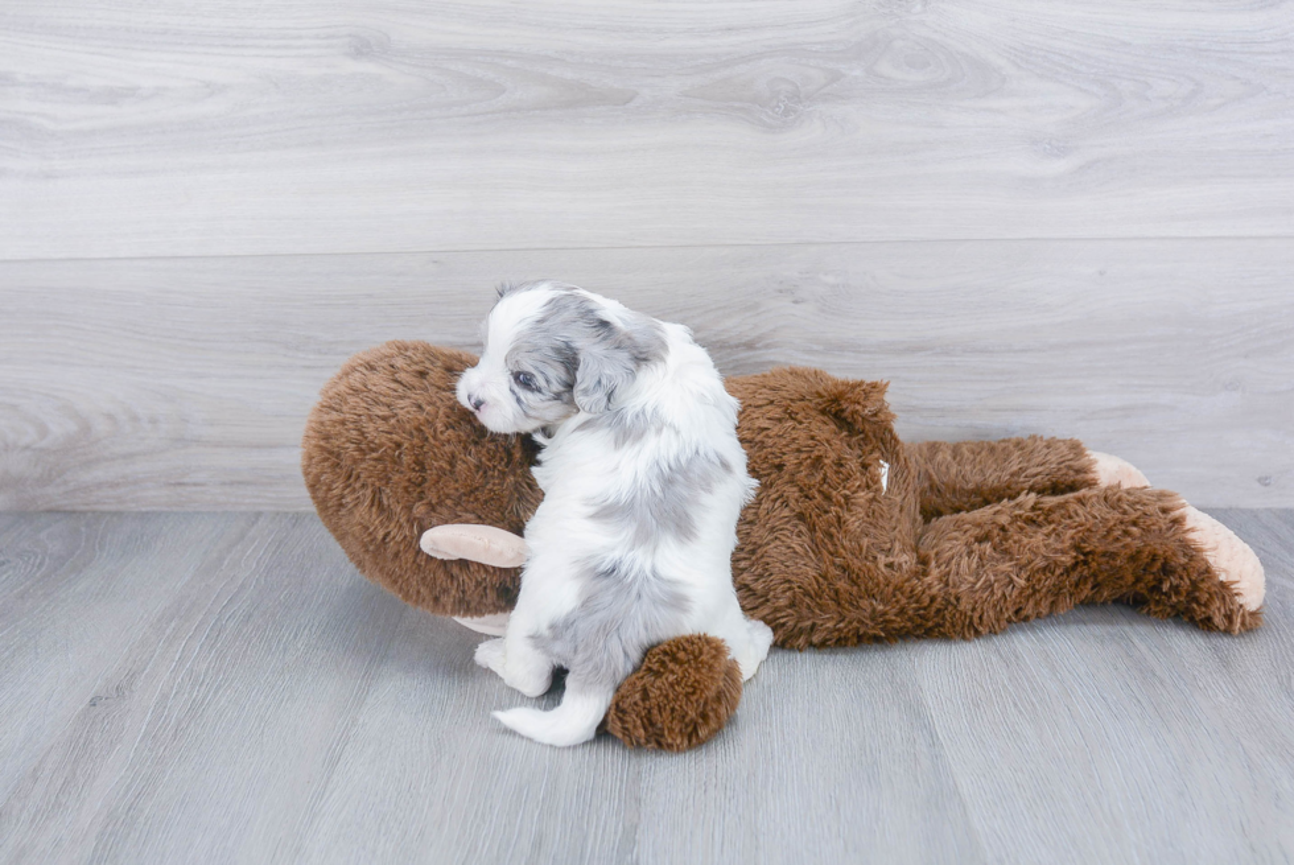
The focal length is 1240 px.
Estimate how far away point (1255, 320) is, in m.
0.900
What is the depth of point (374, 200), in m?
0.883
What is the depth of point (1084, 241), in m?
0.878
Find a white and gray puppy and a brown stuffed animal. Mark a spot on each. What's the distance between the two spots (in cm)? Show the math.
White and gray puppy: at (613, 499), depth ≈ 72.3 cm
Brown stuffed animal: at (796, 534), depth ≈ 80.5 cm
Difference across the image ≈ 12.0 cm
Depth difference = 80.5 − 72.3 = 8.2 cm
Straight-line distance = √(difference across the image² + depth difference²) = √(12.0² + 8.2²) = 14.5 cm
